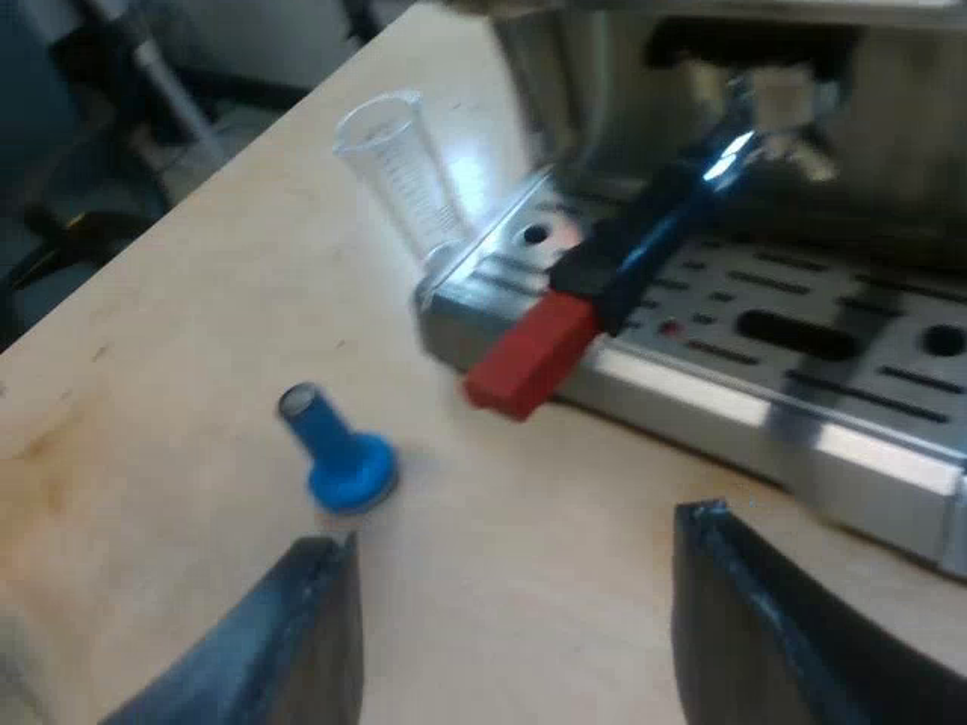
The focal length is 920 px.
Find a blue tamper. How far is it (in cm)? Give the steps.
Position in the image: (345, 461)
Opposite edges: (319, 388), (368, 509)
Apparent span = sqrt((368 - 319)**2 + (509 - 388)**2) = 131 px
Real span ~ 7.2 cm
Distance from the camera = focal length * real span / apparent span = 920 * 7.2 / 131 = 50.6 cm
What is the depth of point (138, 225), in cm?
139.2
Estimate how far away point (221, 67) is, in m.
2.919
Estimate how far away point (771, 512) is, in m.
0.414
